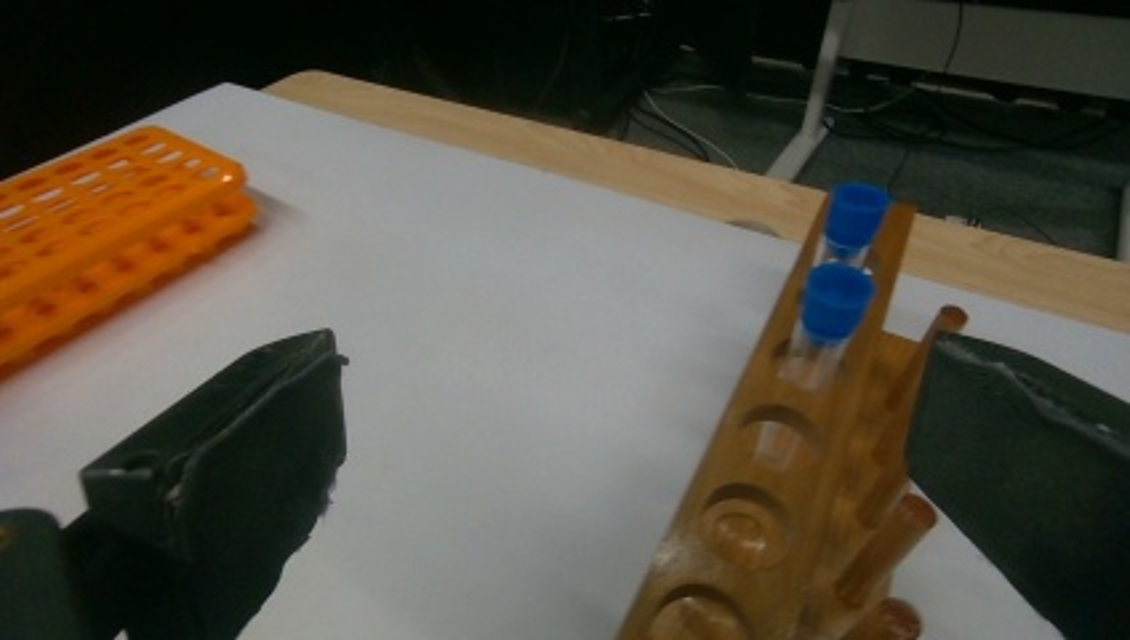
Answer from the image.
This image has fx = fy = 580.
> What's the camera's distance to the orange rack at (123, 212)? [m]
That's 0.344 meters.
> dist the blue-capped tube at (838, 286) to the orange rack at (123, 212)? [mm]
Around 390 millimeters, point to point.
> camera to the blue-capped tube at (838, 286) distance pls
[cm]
The depth is 14.8 centimeters.
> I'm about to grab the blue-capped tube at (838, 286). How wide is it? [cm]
About 1.3 centimeters, judging by the image.
